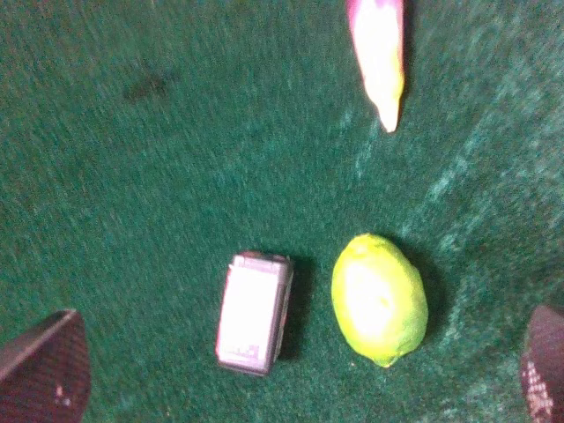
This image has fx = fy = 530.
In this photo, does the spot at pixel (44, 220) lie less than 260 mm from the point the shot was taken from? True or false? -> False
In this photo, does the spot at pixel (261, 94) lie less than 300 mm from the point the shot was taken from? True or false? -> False
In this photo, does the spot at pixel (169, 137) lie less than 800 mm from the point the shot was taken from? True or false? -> True
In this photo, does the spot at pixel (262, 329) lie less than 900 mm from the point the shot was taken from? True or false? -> True
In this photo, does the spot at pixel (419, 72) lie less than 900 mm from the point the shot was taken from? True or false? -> True
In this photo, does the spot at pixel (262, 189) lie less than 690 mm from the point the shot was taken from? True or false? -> True
